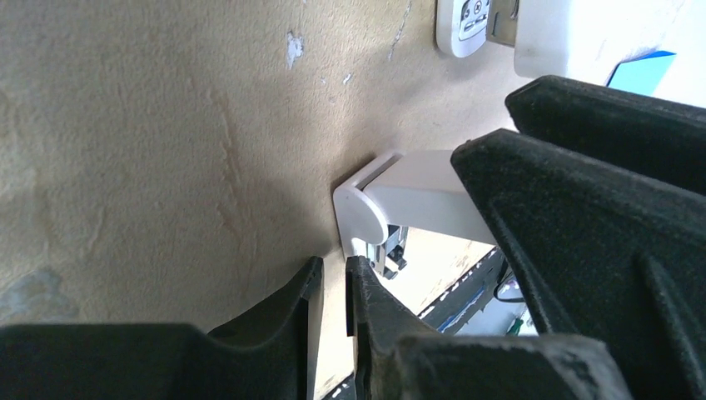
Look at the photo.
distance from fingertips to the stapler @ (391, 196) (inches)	1.8
